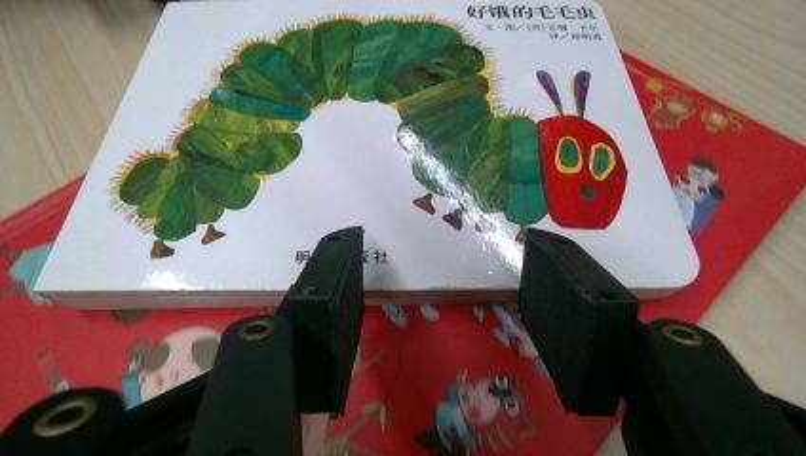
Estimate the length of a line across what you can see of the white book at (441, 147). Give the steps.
Actual size ≈ 16.8 cm
Opposite edges: (98, 157), (653, 142)
Apparent size = sqrt((653 - 98)^2 + (157 - 142)^2) = 555 px
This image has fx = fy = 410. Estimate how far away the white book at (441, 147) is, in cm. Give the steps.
Depth = focal length * actual size / apparent size = 410 * 16.8 / 555 = 12.4 cm
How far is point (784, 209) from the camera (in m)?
0.13
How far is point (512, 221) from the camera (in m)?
0.11
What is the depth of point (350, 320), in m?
0.08
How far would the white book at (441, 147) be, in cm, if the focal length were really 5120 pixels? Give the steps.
Depth = focal length * actual size / apparent size = 5120 * 16.8 / 555 = 155.0 cm
